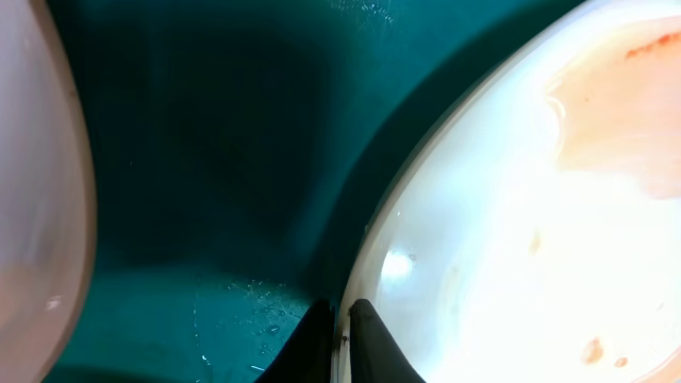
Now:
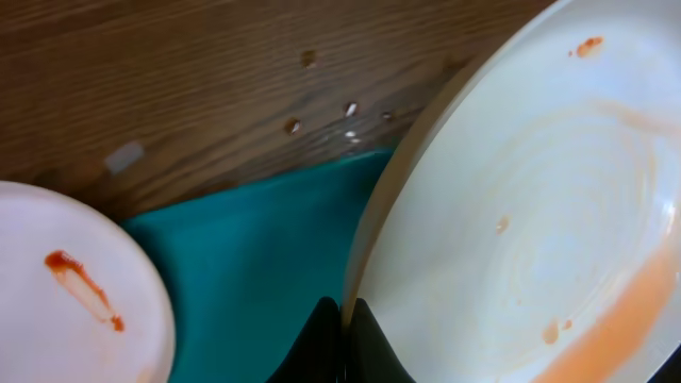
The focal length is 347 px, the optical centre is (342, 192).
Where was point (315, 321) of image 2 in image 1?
on the gripper
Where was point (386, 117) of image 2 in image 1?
out of view
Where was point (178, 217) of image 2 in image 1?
out of view
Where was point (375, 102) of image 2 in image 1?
out of view
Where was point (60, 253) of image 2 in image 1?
out of view
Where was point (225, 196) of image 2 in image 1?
out of view
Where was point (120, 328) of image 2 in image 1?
out of view
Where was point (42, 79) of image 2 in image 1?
out of view
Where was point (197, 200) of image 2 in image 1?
out of view
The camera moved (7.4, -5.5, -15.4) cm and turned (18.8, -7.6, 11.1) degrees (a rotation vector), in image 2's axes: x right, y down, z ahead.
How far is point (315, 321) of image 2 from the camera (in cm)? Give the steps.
Match in image 1: it moves with the camera, so can't triangulate
Estimated depth ≈ 7.8 cm
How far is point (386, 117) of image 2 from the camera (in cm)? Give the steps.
Match in image 1: out of view, so can't triangulate
Estimated depth ≈ 24.3 cm
